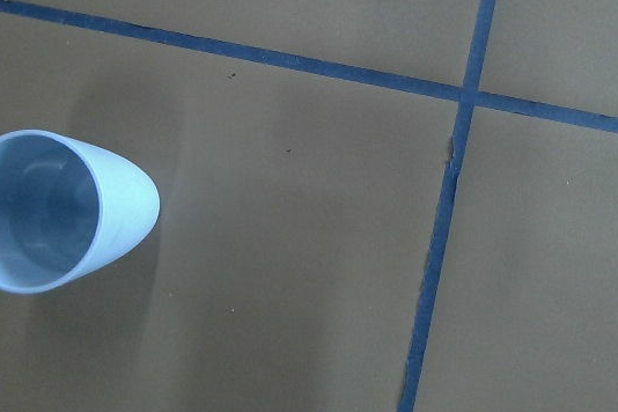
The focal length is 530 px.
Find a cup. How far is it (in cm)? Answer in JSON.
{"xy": [52, 206], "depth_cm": 33.6}
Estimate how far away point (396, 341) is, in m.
0.345
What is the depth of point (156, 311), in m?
0.357
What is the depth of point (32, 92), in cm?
37.4
